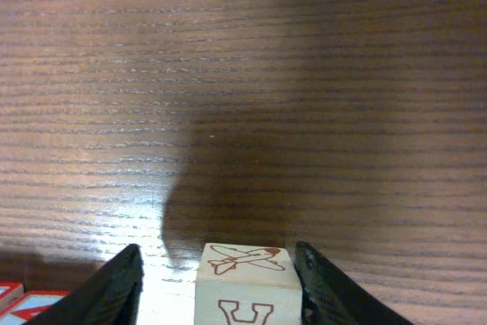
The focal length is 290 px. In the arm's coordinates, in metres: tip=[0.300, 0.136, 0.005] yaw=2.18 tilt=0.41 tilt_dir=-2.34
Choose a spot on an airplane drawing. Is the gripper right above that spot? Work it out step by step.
Airplane drawing: pixel (256, 257)
Where the gripper would land: (212, 268)
Error right in the image ≈ 0.015 m
Error up in the image ≈ 0.002 m
Image right, in the arm's axes = (cos(yaw), sin(yaw)) = (cos(2.18), sin(2.18)) = (-0.572, 0.820)
Image up, in the arm's axes = (-sin(yaw), cos(yaw)) = (-0.820, -0.572)
Move = error right × image right + error up × image up = 0.015 × (-0.572, 0.820) + 0.002 × (-0.820, -0.572) = (-0.010, 0.011) m
New position = tip + move = (0.300, 0.136) + (-0.010, 0.011) = (0.290, 0.147) m
Distance to move = √((-0.010)² + 0.011²) = 0.015 m
Lined up (within 0.02 m)? 0.015 < 0.02, so yes
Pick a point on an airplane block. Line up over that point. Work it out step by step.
Airplane block: pixel (36, 301)
Where the gripper would land: (212, 268)
Error right in the image ≈ -0.068 m
Error up in the image ≈ -0.019 m
Image right, in the arm's axes = (cos(yaw), sin(yaw)) = (cos(2.18), sin(2.18)) = (-0.572, 0.820)
Image up, in the arm's axes = (-sin(yaw), cos(yaw)) = (-0.820, -0.572)
Move = error right × image right + error up × image up = -0.068 × (-0.572, 0.820) + (-0.019) × (-0.820, -0.572) = (0.054, -0.045) m
New position = tip + move = (0.300, 0.136) + (0.054, -0.045) = (0.354, 0.091) m
Distance to move = √(0.054² + (-0.045)²) = 0.070 m
Lined up already (within 0.02 m)? 0.070 ≥ 0.02, so no
